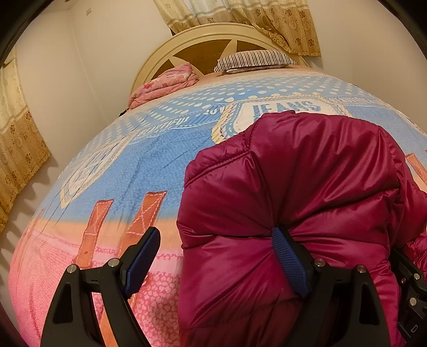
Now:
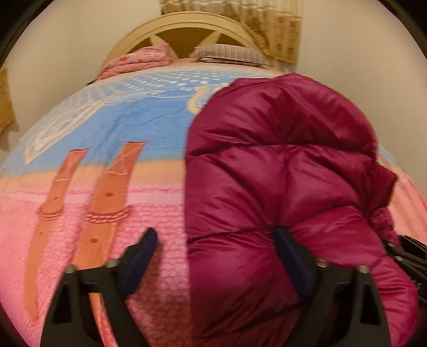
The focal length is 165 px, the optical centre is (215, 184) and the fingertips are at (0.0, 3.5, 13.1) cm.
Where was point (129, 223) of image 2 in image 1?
[148, 291]
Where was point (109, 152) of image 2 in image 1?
[131, 206]
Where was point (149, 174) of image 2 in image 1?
[167, 236]
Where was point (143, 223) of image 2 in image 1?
[160, 293]
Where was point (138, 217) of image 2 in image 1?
[156, 287]
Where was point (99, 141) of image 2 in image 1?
[121, 192]
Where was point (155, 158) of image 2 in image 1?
[174, 215]
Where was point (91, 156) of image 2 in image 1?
[115, 209]
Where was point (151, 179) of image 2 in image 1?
[169, 242]
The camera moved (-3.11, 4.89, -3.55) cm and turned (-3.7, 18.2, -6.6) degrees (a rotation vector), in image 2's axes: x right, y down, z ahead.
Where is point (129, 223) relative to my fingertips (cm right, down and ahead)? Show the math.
Match in image 1: (148, 291)
Lens distortion: too large to triangulate
Depth ~ 13.7 cm
Right of the camera ~ -8.0 cm
Down from the camera ~ 3.7 cm
Offset = (right, down, depth) - fingertips = (-8.0, 3.7, 13.7) - (0.0, 3.5, 13.1) = (-8.0, 0.2, 0.6) cm
Between the fingers? no
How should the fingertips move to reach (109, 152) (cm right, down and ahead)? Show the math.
Match in image 1: (131, 206)
Lens distortion: too large to triangulate
Depth ~ 20.6 cm
Right of the camera ~ -15.8 cm
Down from the camera ~ -4.7 cm
Offset = (right, down, depth) - fingertips = (-15.8, -4.7, 20.6) - (0.0, 3.5, 13.1) = (-15.8, -8.2, 7.5) cm
Between the fingers? no
